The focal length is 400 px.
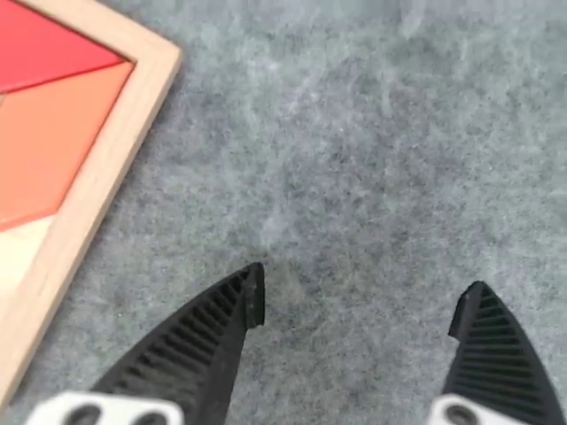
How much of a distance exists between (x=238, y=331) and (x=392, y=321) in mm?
63

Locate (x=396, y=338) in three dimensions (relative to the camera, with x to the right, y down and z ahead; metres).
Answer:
(0.042, 0.046, 0.144)

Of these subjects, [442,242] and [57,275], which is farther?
[442,242]

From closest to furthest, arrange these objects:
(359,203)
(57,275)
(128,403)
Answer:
(128,403) < (57,275) < (359,203)

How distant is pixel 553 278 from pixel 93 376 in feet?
0.554

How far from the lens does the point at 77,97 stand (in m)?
0.115

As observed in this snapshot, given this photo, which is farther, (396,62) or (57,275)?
(396,62)

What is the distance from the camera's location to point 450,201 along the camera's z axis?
14.8 centimetres

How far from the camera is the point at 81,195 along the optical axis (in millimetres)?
116

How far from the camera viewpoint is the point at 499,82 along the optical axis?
15.1cm

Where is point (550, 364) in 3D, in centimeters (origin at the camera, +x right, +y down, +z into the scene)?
(10.6, 6.1, 15.7)

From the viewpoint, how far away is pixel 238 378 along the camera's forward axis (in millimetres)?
132

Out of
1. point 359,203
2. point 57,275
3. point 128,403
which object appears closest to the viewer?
point 128,403

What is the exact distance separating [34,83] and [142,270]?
0.202ft

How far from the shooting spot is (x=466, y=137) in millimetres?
149

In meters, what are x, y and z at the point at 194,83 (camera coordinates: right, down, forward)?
(-0.027, -0.040, 0.130)

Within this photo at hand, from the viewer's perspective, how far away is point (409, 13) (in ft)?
0.471

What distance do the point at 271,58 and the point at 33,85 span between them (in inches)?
2.80

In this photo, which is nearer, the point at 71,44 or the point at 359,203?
the point at 71,44

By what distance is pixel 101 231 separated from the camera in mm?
125

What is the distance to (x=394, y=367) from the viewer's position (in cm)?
14.4

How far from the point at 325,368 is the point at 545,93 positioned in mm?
133

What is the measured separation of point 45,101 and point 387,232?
11.5 cm
